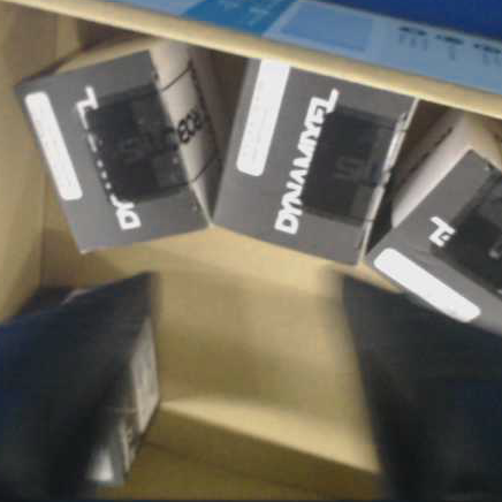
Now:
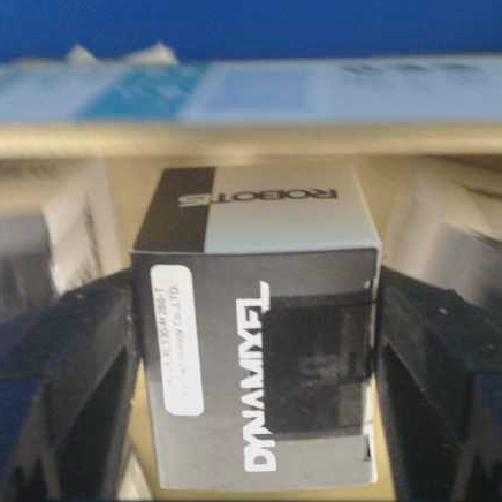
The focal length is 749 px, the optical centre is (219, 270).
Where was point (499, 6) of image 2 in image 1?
out of view
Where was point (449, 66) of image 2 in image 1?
[484, 47]
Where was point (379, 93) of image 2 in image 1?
[421, 53]
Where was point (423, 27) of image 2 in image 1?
[473, 9]
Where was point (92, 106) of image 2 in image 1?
[198, 6]
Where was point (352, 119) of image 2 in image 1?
[394, 66]
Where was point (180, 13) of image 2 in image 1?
out of view
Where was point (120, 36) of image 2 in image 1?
out of view
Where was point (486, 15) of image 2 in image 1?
out of view
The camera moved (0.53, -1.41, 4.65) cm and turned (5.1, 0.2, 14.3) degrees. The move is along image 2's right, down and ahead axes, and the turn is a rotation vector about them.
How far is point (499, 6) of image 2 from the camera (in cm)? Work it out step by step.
Same point in image 1: out of view, so can't triangulate
Depth by eye ≈ 19.5 cm
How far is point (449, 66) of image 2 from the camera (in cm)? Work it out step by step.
Same point in image 1: (484, 47)
Lens distortion: small
Corrected for the turn = (484, 47) rotated by (-5.1, -0.2, -14.3) degrees = (421, 61)
Parallax in x = 421 - 449 = -28 px
Pixels from centre = 421 - 219 = 202 px
Depth = (focal length × move right - pixels from centre × move ahead) / parallax = (749 × 0.53 - 202 × 4.65) / (-28) = (396.97 - 939.3) / (-28) = -542.33 / (-28) = 19.4 cm
